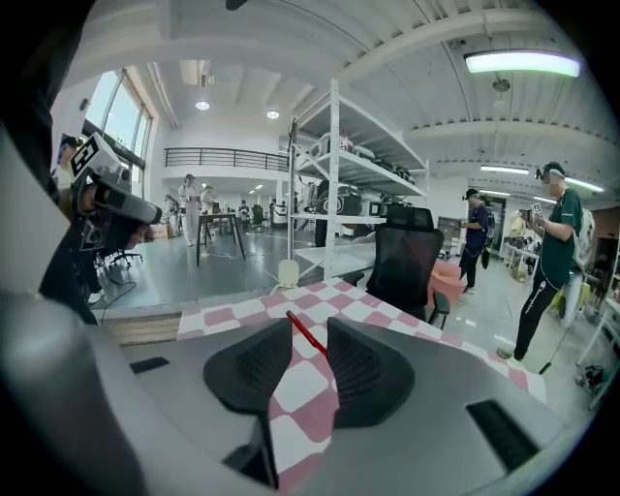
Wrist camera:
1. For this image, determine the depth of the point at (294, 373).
0.23 m, roughly.
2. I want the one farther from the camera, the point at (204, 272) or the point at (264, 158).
The point at (264, 158) is the farther one.
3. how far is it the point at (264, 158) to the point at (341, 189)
~6.87 m
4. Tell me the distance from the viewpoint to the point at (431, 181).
4.05 m or so.
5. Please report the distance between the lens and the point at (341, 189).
About 1.17 m.
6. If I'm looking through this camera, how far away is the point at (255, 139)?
Close to 5.71 m.
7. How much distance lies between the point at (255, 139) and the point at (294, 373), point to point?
Estimated: 7.98 m.
